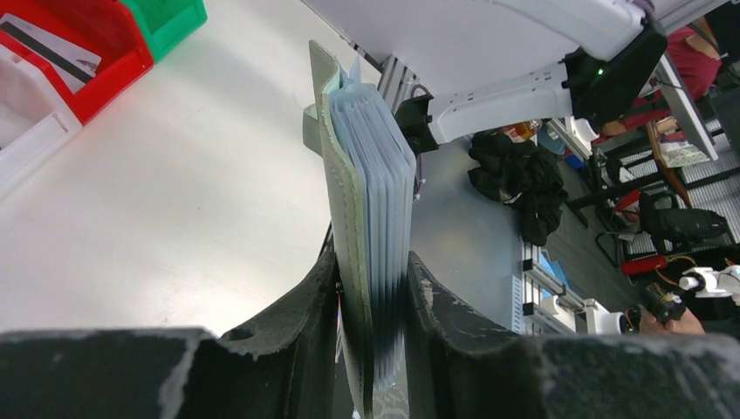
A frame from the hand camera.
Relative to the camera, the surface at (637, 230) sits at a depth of 4.05 m.
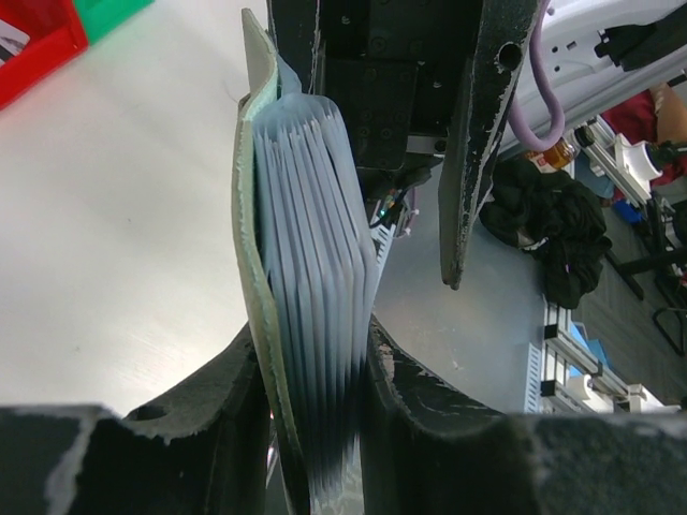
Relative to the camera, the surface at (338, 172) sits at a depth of 0.10 m.
